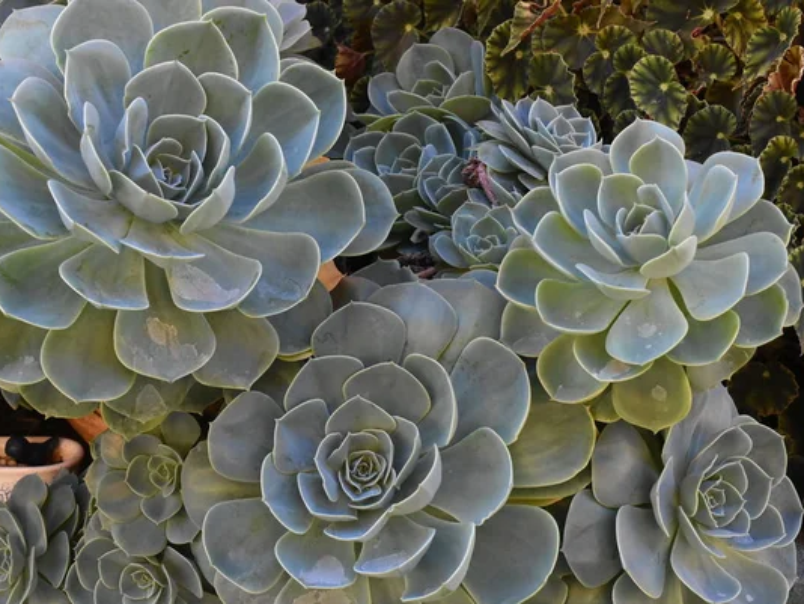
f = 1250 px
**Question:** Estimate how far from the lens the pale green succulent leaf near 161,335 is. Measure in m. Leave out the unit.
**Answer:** 0.684

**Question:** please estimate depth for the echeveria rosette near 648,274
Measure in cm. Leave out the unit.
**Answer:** 68.2

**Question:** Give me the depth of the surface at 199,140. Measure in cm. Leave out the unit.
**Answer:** 69.7

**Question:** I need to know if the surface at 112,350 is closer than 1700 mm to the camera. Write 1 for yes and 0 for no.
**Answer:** 1

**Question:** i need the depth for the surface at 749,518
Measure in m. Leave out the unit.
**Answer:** 0.722

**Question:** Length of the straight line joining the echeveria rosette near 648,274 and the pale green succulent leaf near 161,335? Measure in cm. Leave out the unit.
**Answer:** 26.7

